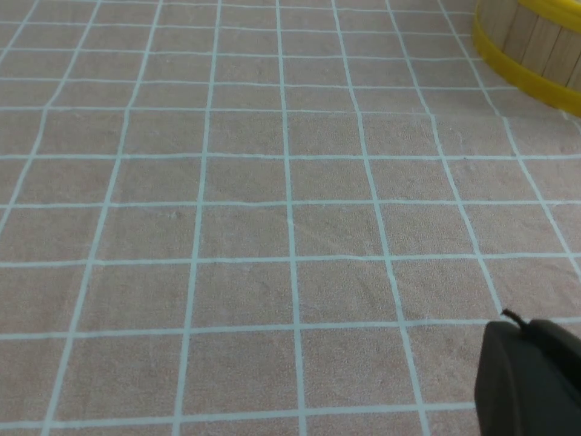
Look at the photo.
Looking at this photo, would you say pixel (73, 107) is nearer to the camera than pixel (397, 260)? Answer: Nope
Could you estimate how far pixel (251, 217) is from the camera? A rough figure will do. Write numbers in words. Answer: Twenty-eight centimetres
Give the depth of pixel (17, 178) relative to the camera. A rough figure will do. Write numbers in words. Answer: Thirty centimetres
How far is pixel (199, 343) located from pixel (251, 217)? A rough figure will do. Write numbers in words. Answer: Eight centimetres
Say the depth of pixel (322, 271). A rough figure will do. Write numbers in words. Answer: Twenty-six centimetres
